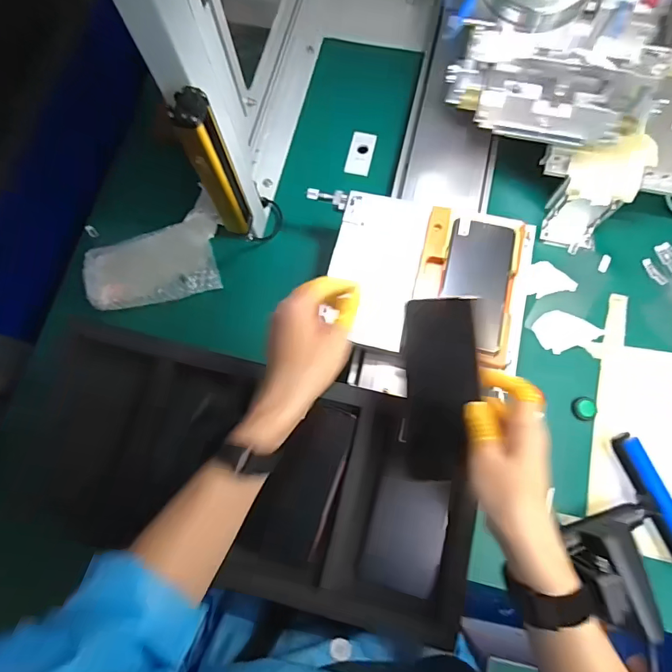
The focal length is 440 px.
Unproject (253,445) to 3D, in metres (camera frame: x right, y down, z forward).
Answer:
(-0.060, 0.079, 0.318)

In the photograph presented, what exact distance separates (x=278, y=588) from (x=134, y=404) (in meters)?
0.238

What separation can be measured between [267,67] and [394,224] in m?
0.311

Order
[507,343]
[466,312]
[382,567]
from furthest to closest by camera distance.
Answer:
[507,343] > [382,567] > [466,312]

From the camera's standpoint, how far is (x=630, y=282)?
0.632m

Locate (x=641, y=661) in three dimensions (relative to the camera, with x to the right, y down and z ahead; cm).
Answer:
(71.4, 76.1, 102.6)

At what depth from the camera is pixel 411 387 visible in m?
0.399

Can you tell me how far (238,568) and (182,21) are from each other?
467 mm

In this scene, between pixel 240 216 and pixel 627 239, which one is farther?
pixel 627 239

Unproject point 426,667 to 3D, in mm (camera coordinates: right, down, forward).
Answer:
(83, 307, 406)

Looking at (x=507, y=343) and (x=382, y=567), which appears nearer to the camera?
(x=382, y=567)

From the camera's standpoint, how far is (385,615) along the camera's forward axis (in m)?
0.422

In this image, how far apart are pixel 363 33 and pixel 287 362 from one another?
693 mm

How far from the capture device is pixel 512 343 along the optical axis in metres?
0.500

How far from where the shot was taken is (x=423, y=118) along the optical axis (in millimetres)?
613

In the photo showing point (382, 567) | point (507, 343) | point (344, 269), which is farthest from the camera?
point (344, 269)

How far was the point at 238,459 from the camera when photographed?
316 mm

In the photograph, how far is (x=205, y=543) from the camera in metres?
0.323

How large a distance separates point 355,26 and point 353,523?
2.551 feet

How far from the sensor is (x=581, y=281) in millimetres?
634

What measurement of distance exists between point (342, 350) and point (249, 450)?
0.105m

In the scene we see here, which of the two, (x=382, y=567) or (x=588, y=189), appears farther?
(x=588, y=189)

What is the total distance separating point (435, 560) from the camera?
0.429 meters
